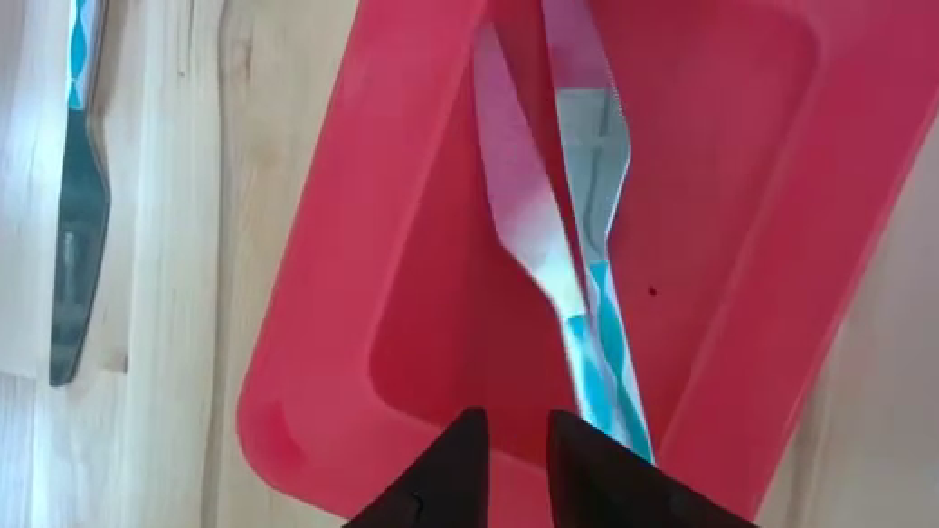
Q: How deep is the silver blade at pixel x=84, y=205 relative to the fingertips, in the gripper's pointing direction?
A: 13.3 centimetres.
Q: Looking down from my wrist, is the silver blade at pixel x=84, y=205 off to my left? (yes/no)
A: Yes.
Q: Is the striped handle at pixel x=80, y=78 beyond where the jaws end up after a 10 centimetres advance along their pointing direction? (yes/no)
A: Yes.
